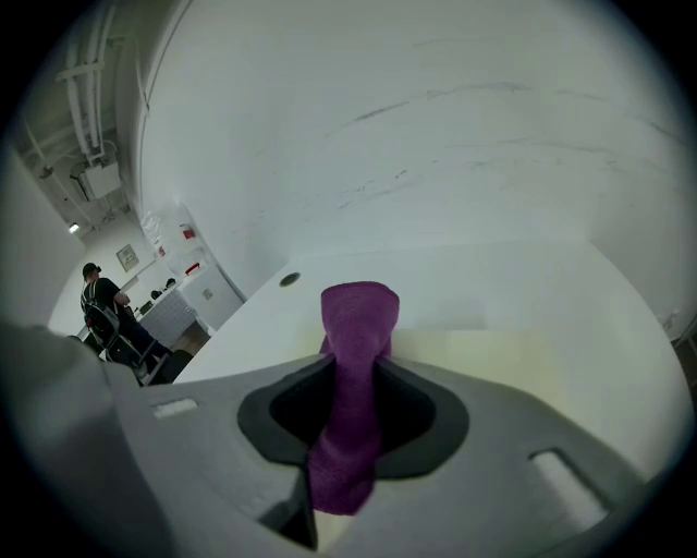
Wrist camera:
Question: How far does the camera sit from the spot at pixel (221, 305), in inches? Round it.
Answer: roughly 37in

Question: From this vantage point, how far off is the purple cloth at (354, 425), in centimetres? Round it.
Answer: roughly 8cm

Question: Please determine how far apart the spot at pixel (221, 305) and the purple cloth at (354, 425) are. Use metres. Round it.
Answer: roughly 1.24m

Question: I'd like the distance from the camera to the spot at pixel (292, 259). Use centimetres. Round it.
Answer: roughly 58cm

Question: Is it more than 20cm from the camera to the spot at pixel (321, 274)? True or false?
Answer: true

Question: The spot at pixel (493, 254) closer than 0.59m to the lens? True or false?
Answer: true

